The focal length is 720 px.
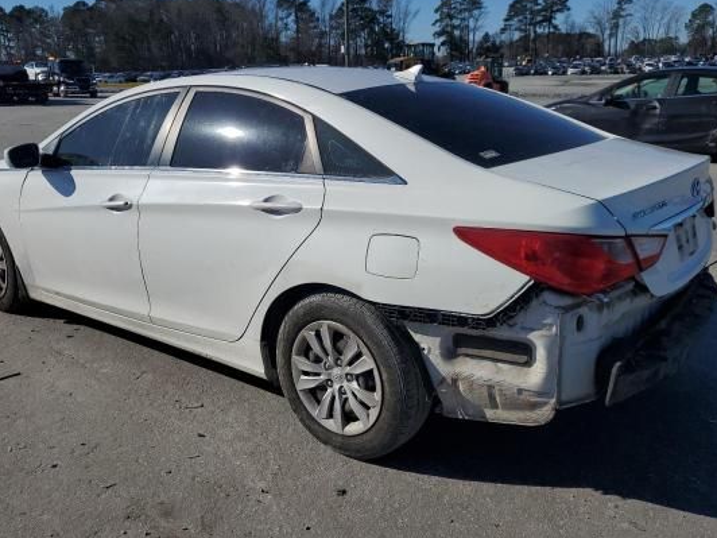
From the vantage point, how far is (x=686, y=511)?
273 centimetres

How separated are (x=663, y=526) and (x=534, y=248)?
3.71 feet

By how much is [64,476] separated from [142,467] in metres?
0.31

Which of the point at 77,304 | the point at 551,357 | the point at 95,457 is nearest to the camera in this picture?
the point at 551,357

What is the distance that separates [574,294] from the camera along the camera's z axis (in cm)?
251

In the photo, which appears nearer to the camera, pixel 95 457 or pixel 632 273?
pixel 632 273

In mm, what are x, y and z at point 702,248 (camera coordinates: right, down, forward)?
(1546, -91, 3262)

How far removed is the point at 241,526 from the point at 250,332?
925mm

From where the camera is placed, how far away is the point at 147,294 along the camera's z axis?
3722 mm

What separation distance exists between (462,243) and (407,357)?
51 cm

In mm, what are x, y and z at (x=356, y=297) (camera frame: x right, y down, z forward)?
(-9, 113, 2879)

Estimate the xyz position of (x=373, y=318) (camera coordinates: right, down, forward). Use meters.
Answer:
(0.06, 0.19, 2.81)

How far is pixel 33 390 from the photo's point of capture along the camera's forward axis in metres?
3.78

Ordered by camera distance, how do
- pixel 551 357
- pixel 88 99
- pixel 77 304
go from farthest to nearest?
pixel 88 99 > pixel 77 304 > pixel 551 357

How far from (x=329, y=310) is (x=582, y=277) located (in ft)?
3.29

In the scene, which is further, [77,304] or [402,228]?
[77,304]

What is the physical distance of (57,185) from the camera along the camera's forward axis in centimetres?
417

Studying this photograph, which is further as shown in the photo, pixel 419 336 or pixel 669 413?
pixel 669 413

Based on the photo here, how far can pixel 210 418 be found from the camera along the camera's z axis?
346 cm

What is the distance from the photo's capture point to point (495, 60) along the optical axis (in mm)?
36525

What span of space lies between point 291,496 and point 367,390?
514 millimetres

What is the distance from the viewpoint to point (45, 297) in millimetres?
4467

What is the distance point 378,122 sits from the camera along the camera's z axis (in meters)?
3.03
